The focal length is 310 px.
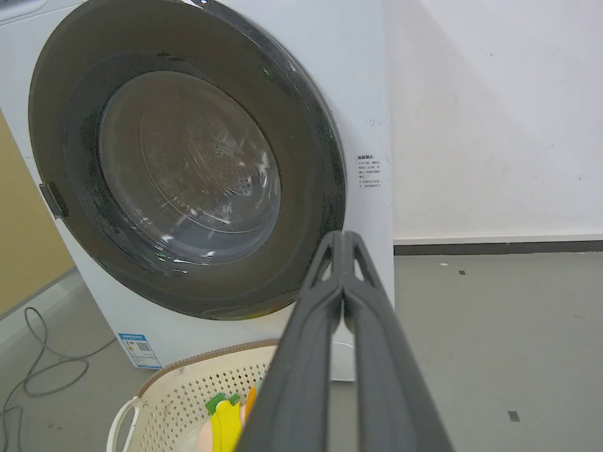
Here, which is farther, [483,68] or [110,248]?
[483,68]

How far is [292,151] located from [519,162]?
30.12 inches

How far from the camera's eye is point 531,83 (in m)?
0.721

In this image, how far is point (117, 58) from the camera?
0.405 metres

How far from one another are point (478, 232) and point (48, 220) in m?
1.441

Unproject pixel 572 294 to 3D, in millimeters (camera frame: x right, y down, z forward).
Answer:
(726, 185, 739)

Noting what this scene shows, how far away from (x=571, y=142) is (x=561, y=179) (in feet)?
0.354

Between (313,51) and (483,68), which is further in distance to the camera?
(483,68)

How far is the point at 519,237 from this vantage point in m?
0.909

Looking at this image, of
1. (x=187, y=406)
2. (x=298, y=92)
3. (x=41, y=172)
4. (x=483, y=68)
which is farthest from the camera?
(x=483, y=68)

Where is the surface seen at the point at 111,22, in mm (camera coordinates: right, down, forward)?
(-222, -238, 373)

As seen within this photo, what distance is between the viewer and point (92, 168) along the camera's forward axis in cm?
52.2

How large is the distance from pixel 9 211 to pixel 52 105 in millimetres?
796

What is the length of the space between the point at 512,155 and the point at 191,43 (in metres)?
0.851

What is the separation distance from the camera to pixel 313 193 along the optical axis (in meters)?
0.409

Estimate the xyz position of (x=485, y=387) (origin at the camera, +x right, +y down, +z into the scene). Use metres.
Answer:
(0.370, 0.329, 0.581)

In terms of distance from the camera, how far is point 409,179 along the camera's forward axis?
0.918m

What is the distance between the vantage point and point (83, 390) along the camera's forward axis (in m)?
0.786

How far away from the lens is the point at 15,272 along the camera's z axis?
104.1cm

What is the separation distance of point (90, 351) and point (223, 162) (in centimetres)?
75.8

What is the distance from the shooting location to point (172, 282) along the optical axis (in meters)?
0.562

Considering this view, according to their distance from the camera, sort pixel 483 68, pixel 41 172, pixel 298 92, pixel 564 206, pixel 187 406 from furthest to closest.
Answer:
pixel 564 206
pixel 483 68
pixel 187 406
pixel 41 172
pixel 298 92
